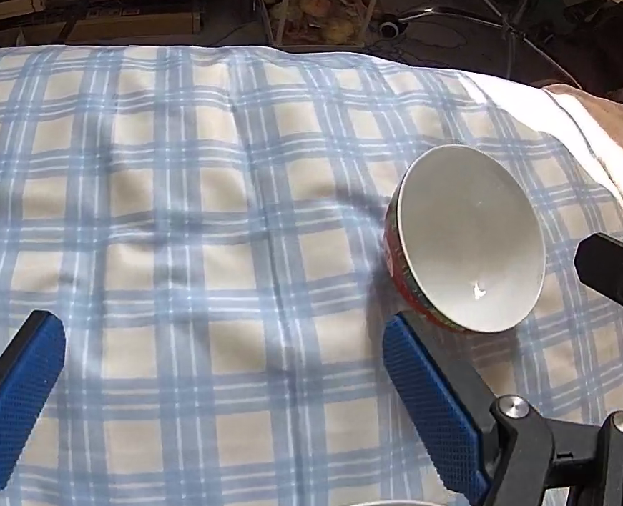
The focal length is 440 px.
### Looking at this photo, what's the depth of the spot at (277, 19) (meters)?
about 0.828 m

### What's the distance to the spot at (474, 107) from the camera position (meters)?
about 0.356 m

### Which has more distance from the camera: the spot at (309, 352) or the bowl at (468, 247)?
the bowl at (468, 247)

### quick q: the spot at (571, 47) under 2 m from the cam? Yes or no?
yes

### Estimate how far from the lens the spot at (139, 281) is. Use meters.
about 0.231 m

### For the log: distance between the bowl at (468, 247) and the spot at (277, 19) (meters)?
about 0.751 m

